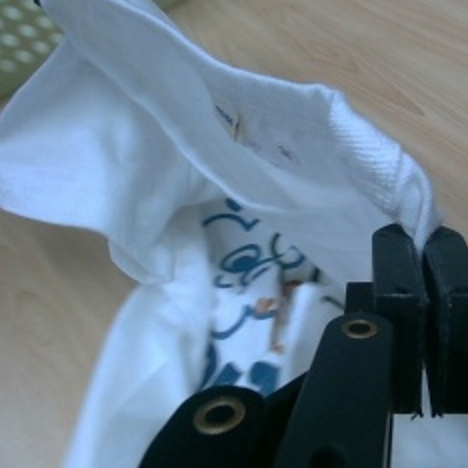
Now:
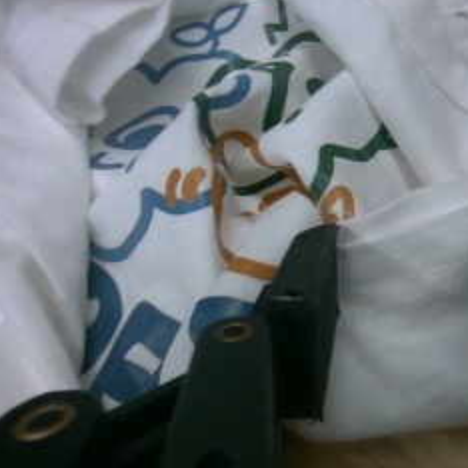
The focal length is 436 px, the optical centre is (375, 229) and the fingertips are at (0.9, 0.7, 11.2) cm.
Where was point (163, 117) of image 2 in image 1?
[251, 251]
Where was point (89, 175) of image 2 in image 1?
[214, 291]
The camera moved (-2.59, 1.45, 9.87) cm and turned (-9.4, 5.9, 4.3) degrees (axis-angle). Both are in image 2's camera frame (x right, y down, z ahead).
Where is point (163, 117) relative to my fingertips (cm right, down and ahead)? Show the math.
In image 1: (251, 251)
Lens distortion: small
Without the rotation = (251, 251) rotated by (9.4, -5.9, -4.3) degrees = (200, 190)
Parallax in y = 190 − 117 = 73 px
Pixels from centre = 190 − 229 = -39 px
Depth = (focal length × move down − pixels from centre × move ahead) / parallax = (436 × 1.45 − (-39) × 9.87) / 73 = (632.2 − (-384.93)) / 73 = 1017.13 / 73 = 13.9 cm
Right of the camera = (x − centre x) × depth / focal length = (163 − 375) × 13.9 / 436 = -6.8 cm
Down from the camera = (y − centre y) × depth / focal length = (117 − 229) × 13.9 / 436 = -3.6 cm
From the fingertips = (right, down, depth) − fingertips = (-6.8, -3.6, 13.9) − (0.9, 0.7, 11.2) = (-7.7, -4.3, 2.7) cm
Between the fingers? no
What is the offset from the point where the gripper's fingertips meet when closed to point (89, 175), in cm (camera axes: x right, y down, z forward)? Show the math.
In image 1: (214, 291)
Lens distortion: small
Without the rotation = (214, 291) rotated by (9.4, -5.9, -4.3) degrees = (166, 234)
Parallax in x = 166 − 89 = 77 px
Pixels from centre = 166 − 375 = -209 px
Depth = (focal length × move right − pixels from centre × move ahead) / parallax = (436 × (-2.59) − (-209) × 9.87) / 77 = (-1129.24 − (-2062.83)) / 77 = 933.59 / 77 = 12.1 cm
Right of the camera = (x − centre x) × depth / focal length = (89 − 375) × 12.1 / 436 = -7.9 cm
Down from the camera = (y − centre y) × depth / focal length = (175 − 229) × 12.1 / 436 = -1.5 cm
From the fingertips = (right, down, depth) − fingertips = (-7.9, -1.5, 12.1) − (0.9, 0.7, 11.2) = (-8.8, -2.2, 0.9) cm
Between the fingers? no
